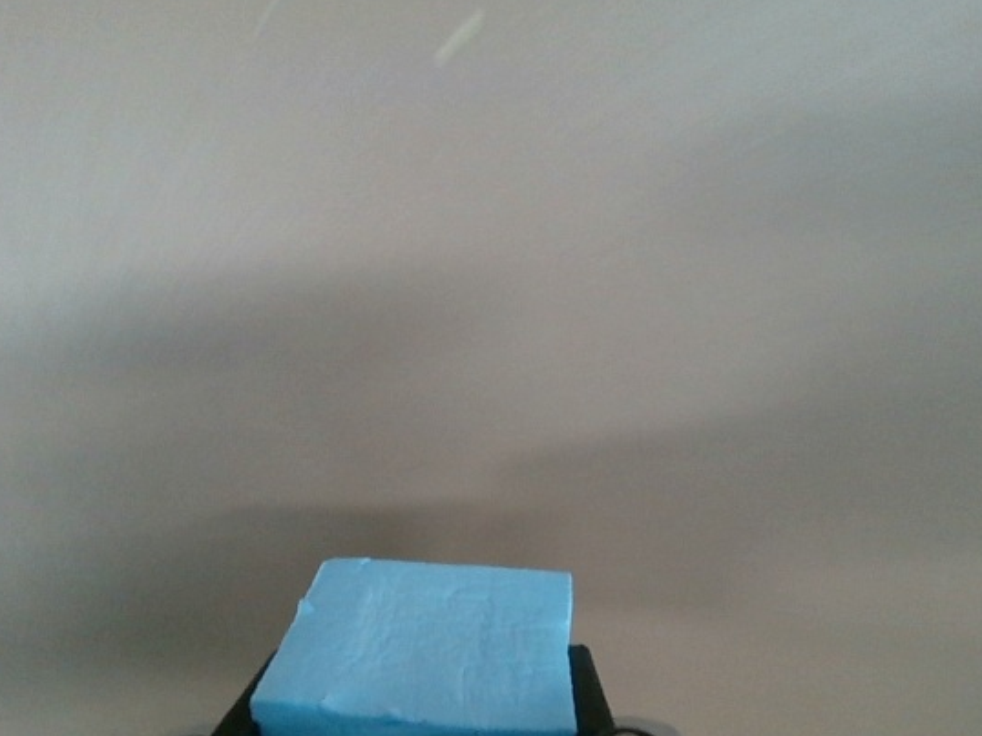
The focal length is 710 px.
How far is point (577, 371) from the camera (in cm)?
24.2
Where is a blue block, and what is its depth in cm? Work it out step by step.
Pixel: (411, 702)
Edges: (252, 707), (572, 707)
Size in the image = 572 - 252 = 320 px
Real size ≈ 5.7 cm
Distance = focal length × real size / size in the image = 710 × 5.7 / 320 = 12.6 cm
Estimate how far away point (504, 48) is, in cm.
21.1
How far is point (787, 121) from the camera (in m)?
0.21
